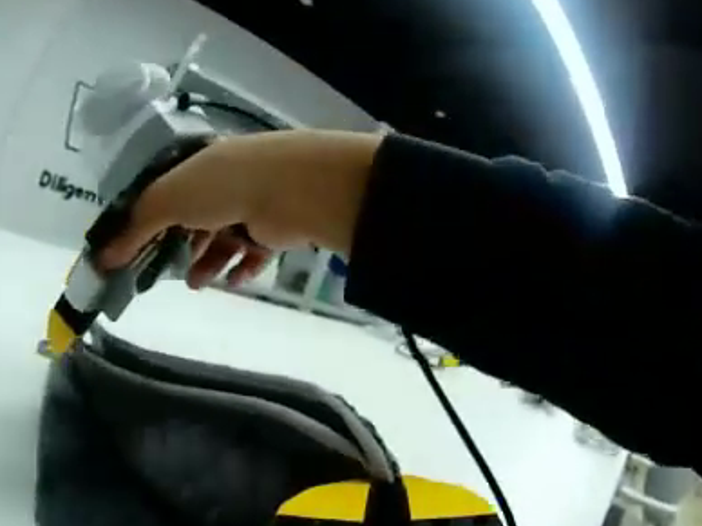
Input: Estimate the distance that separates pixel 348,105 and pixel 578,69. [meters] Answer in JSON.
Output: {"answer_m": 2.17}
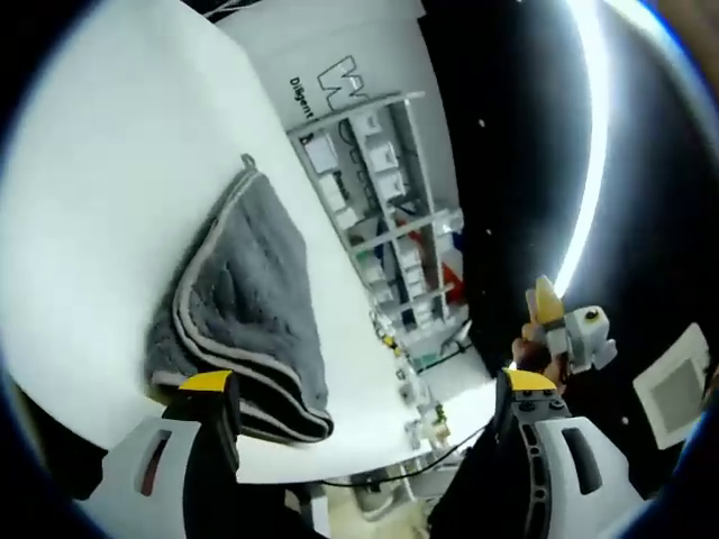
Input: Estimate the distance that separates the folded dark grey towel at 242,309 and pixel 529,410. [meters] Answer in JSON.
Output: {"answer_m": 0.17}
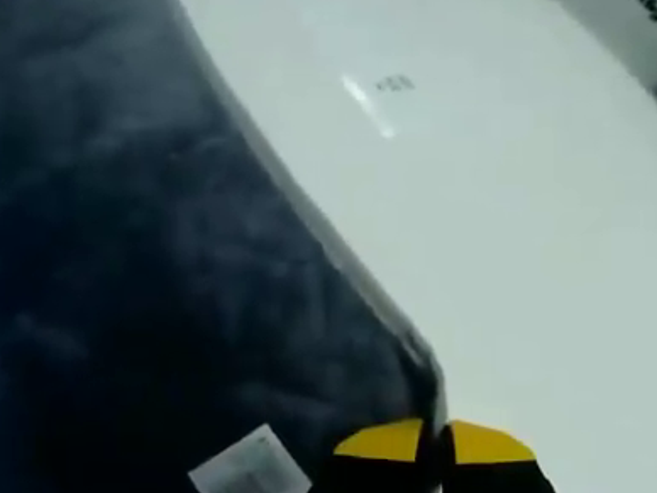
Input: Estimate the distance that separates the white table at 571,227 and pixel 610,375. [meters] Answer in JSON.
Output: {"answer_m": 0.09}
